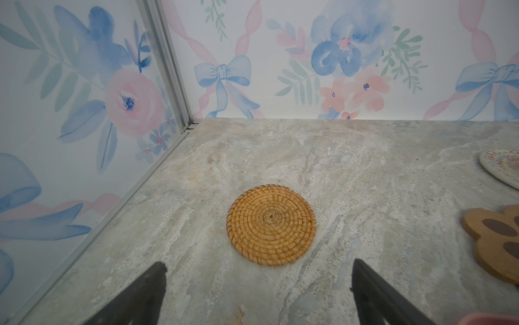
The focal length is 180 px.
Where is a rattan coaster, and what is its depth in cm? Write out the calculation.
Pixel: (271, 218)
Opposite edges: (246, 191), (296, 259)
Size in the image = √((296 - 246)² + (259 - 191)²) = 84 px
True size ≈ 10.1 cm
Distance from the camera = focal length × true size / size in the image = 180 × 10.1 / 84 = 21.6 cm
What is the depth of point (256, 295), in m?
0.165
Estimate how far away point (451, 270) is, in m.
0.167
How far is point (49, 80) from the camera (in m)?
0.233
